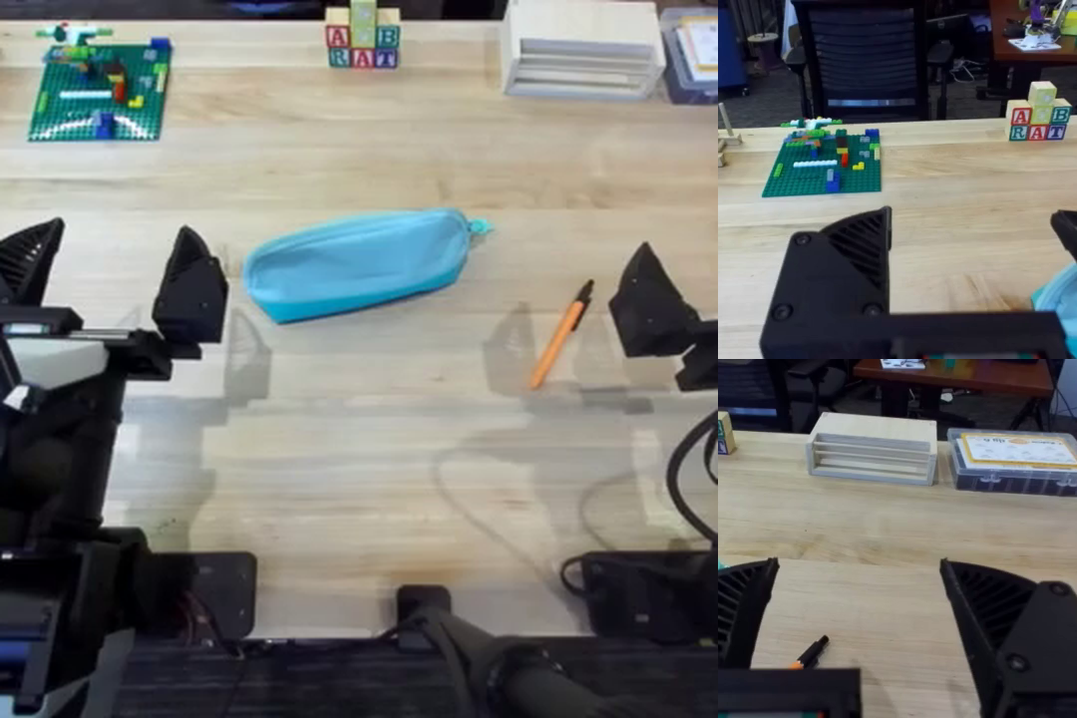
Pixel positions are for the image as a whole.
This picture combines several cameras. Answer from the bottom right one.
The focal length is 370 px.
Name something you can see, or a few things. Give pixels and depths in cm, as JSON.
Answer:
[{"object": "pen", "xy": [810, 651], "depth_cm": 30.6}]

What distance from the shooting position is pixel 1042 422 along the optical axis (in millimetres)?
2447

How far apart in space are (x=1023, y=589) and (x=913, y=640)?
201mm

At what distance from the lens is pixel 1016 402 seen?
292.3cm

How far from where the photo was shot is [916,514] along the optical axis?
477 mm

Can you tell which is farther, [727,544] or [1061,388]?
[1061,388]

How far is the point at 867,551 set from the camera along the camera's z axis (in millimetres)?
416

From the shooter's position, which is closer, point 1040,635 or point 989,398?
point 1040,635

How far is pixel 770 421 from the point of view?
141.1 centimetres

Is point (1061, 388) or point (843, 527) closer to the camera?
point (843, 527)

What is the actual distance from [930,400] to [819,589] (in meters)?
2.303

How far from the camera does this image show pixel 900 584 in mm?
385

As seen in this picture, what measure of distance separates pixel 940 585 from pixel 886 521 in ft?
0.390

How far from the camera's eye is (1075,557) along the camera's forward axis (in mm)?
443

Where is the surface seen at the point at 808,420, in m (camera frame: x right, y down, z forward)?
(-0.390, -0.518, 1.556)

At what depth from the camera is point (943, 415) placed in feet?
8.544

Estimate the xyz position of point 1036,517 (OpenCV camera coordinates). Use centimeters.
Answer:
(17.8, -2.8, 49.5)

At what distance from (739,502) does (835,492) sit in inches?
5.14
